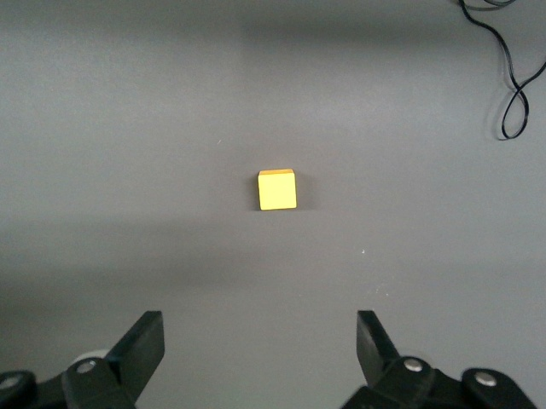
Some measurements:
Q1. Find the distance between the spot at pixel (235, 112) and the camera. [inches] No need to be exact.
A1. 19

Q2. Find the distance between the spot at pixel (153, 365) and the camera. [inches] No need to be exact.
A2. 5

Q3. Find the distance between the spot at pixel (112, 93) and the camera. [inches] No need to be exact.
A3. 19

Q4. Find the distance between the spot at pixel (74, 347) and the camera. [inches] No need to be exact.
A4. 22

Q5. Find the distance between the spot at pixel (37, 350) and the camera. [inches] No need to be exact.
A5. 22

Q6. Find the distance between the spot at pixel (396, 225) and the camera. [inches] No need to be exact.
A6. 21

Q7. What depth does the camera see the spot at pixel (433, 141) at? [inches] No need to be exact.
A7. 20

